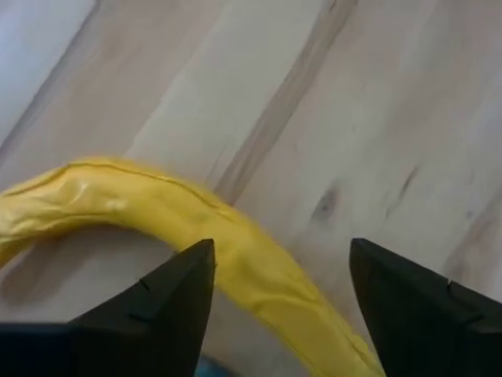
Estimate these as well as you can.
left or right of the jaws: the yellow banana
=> Left, that's it.
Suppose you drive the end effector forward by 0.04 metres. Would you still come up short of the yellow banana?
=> no
